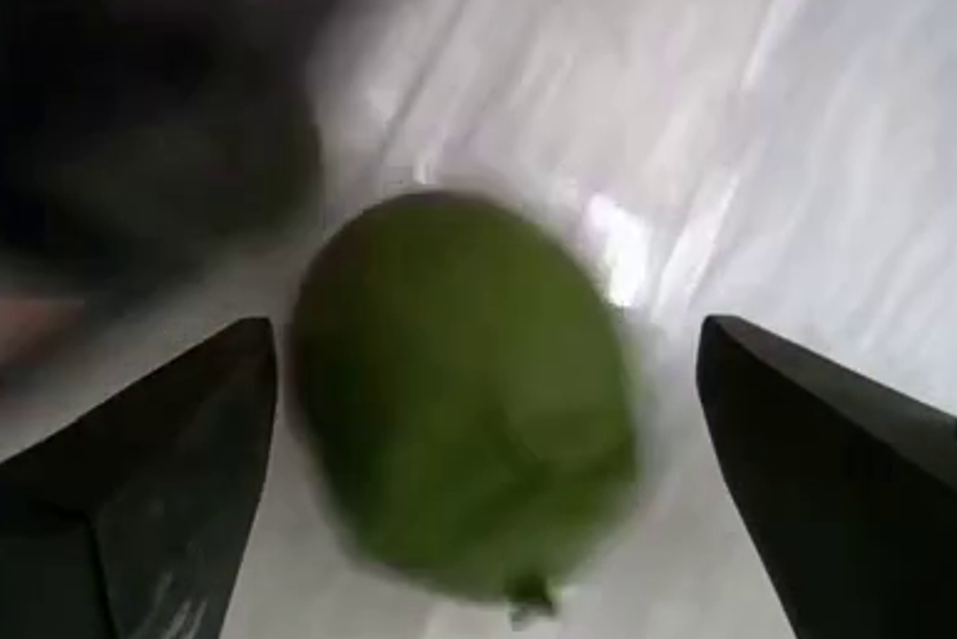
how far from the green lime at 466,391 are the gripper tips right now
A rough figure will do. Say it as you would aloud.
one centimetre
